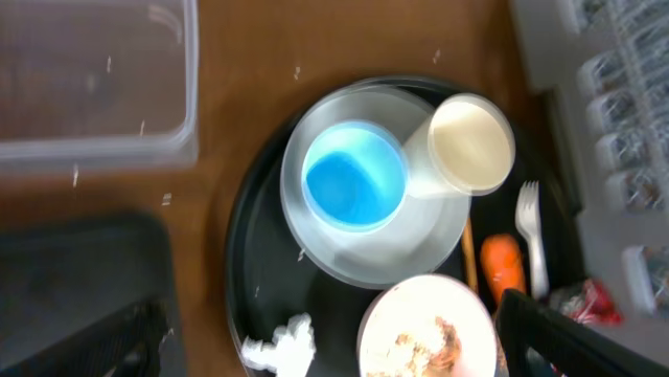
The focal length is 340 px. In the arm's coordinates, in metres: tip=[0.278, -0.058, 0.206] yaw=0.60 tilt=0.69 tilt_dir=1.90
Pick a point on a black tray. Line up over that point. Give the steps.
Black tray: at (277, 287)
Going straight down, the gripper lands at: (280, 275)
Offset right in the image ≈ -0.002 m
Offset up in the image ≈ -0.010 m
Image right, in the arm's axes = (cos(yaw), sin(yaw)) = (cos(0.60), sin(0.60)) = (0.825, 0.565)
Image up, in the arm's axes = (-sin(yaw), cos(yaw)) = (-0.565, 0.825)
Move = offset right * image right + offset up * image up = -0.002 * (0.825, 0.565) + (-0.010) * (-0.565, 0.825) = (0.004, -0.009) m
Goal = tip + move = (0.278, -0.058) + (0.004, -0.009) = (0.282, -0.067) m
Distance to move = sqrt(0.004^2 + (-0.009)^2) = 0.010 m
Lined up before moving (within 0.02 m)? 0.010 < 0.02, so yes
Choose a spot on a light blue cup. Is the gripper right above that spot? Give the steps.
Light blue cup: at (353, 168)
Going straight down, the gripper lands at: (280, 275)
Offset right in the image ≈ 0.064 m
Offset up in the image ≈ 0.098 m
Image right, in the arm's axes = (cos(yaw), sin(yaw)) = (cos(0.60), sin(0.60)) = (0.825, 0.565)
Image up, in the arm's axes = (-sin(yaw), cos(yaw)) = (-0.565, 0.825)
Move = offset right * image right + offset up * image up = 0.064 * (0.825, 0.565) + 0.098 * (-0.565, 0.825) = (-0.003, 0.117) m
Goal = tip + move = (0.278, -0.058) + (-0.003, 0.117) = (0.275, 0.059) m
Distance to move = sqrt((-0.003)^2 + 0.117^2) = 0.117 m
Lined up (within 0.02 m)? 0.117 >= 0.02, so no
